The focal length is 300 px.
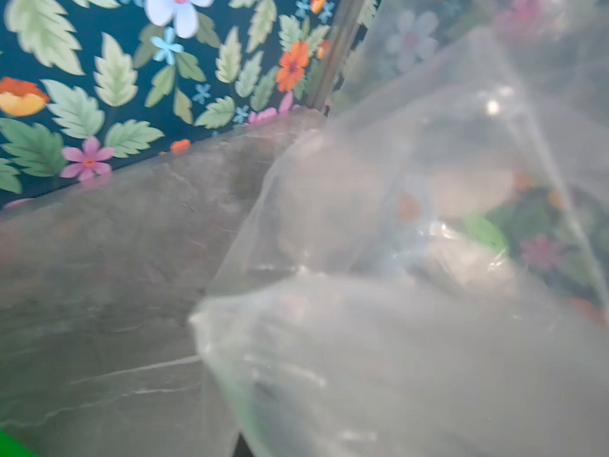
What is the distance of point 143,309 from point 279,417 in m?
0.247

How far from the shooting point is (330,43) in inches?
23.05

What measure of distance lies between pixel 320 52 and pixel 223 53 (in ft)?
0.830

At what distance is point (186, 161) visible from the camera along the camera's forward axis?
0.403 metres

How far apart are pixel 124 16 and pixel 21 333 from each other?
0.293 meters

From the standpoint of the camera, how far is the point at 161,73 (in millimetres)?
349

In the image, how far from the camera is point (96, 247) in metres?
0.288

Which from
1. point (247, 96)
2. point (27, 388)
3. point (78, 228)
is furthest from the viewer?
point (247, 96)

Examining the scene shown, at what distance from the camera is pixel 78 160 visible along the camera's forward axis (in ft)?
1.091

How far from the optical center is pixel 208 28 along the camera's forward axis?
0.362 m

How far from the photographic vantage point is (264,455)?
2.50 inches

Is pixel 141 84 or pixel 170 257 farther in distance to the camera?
pixel 141 84

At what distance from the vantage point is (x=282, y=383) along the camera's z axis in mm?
345

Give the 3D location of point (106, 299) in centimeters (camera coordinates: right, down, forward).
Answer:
(-18.6, 6.2, 26.3)

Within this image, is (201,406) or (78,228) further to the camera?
(78,228)

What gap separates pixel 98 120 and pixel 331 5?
43.5 cm

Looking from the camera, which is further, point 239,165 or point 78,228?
point 239,165

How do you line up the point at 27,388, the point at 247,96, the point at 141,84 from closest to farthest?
the point at 27,388 < the point at 141,84 < the point at 247,96

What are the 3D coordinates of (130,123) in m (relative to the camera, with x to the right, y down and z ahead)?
(-0.224, -0.126, 0.357)

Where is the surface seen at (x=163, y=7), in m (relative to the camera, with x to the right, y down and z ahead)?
(-0.155, -0.227, 0.304)

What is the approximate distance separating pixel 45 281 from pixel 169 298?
11.0 cm

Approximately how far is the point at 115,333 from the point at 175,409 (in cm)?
8.2

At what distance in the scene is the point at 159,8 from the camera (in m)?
0.302
